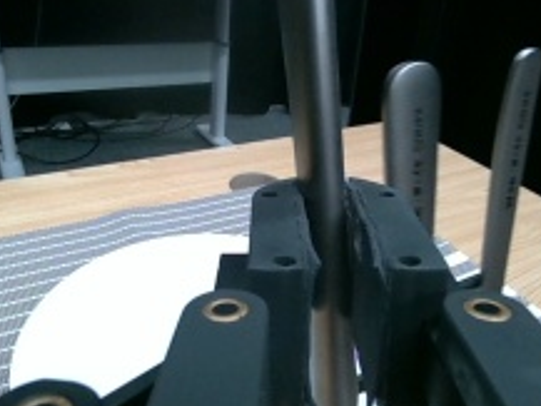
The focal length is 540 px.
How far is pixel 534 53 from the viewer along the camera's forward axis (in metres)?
0.12

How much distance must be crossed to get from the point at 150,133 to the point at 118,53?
38.0cm

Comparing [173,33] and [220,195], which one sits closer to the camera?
[220,195]

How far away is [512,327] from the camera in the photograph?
68 millimetres

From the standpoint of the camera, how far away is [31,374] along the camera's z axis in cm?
26.3

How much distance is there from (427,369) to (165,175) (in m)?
0.43

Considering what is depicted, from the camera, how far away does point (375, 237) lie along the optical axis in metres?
0.09

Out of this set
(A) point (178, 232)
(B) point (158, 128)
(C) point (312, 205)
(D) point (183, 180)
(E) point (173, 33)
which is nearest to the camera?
(C) point (312, 205)

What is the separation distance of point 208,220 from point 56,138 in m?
1.74

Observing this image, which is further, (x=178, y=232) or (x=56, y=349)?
(x=178, y=232)

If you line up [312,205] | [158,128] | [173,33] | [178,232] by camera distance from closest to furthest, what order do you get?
[312,205], [178,232], [173,33], [158,128]

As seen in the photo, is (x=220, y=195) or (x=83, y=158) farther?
(x=83, y=158)

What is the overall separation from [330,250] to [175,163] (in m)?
0.43

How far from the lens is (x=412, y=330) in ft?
0.26

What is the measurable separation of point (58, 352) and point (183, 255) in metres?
0.10

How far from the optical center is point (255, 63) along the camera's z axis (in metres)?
2.37

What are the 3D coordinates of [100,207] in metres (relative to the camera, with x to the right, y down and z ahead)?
(-0.134, 0.004, 0.429)

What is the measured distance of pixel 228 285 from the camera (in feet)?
0.28

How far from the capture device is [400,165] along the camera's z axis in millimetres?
96

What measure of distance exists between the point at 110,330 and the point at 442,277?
0.27m

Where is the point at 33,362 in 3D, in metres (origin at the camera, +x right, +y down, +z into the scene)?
(-0.118, 0.079, 0.269)

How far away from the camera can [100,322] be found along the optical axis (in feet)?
1.02

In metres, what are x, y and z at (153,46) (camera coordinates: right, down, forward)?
(-0.410, -0.550, 1.887)
